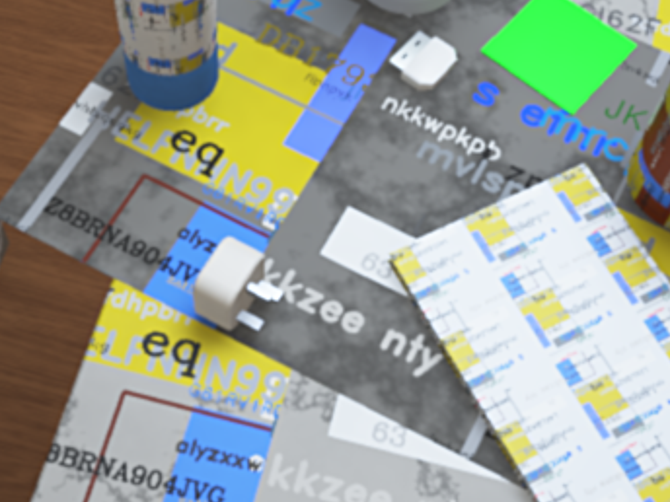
* **less depth (the tile seen at (x=559, y=49) vs the book seen at (x=583, y=360)):** the book
* **range the surface at (x=659, y=32) to the tile seen at (x=559, y=49):** 7.4 cm
* **the charger seen at (x=232, y=286) camera depth:** 69.1 cm
* **the surface at (x=659, y=32) depth (from camera):** 84.6 cm
* **the surface at (x=69, y=333) observed depth:** 153.7 cm
* **range the book seen at (x=583, y=360) to the charger seen at (x=232, y=286):** 21.0 cm
